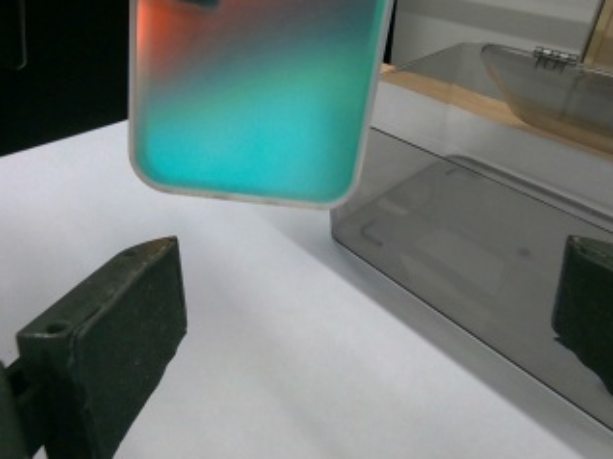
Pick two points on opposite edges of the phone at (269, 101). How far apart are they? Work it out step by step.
True size ≈ 7.1 cm
Endpoints: (130, 101), (371, 101)
Size in pixels = 371 - 130 = 241 px
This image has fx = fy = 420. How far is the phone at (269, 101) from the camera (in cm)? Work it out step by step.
Distance = focal length · true size / size in pixels = 420 · 7.1 / 241 = 12.4 cm
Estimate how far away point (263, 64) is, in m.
0.121
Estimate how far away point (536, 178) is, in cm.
34.8
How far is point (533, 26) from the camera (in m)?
1.270
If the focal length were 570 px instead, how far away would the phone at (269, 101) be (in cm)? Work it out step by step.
Distance = focal length · true size / size in pixels = 570 · 7.1 / 241 = 16.8 cm
